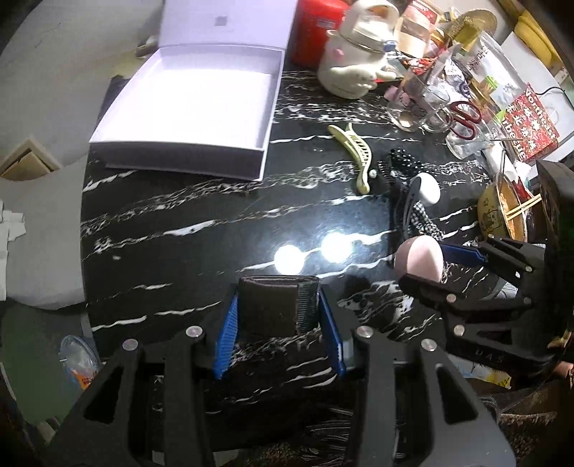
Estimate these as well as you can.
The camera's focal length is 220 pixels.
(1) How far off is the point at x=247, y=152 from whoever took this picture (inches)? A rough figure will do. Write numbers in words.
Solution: eight inches
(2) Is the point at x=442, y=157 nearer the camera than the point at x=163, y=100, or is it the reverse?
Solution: the point at x=163, y=100
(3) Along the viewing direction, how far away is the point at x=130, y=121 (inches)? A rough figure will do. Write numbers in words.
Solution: ten inches
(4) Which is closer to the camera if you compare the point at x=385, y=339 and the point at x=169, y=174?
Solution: the point at x=385, y=339
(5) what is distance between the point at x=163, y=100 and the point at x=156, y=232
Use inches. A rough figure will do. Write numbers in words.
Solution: nine inches
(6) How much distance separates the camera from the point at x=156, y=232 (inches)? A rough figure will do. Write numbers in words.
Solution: nine inches
